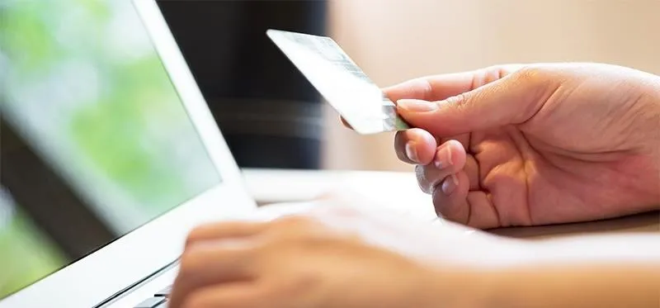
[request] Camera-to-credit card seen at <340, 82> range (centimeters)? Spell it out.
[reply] forty-eight centimetres
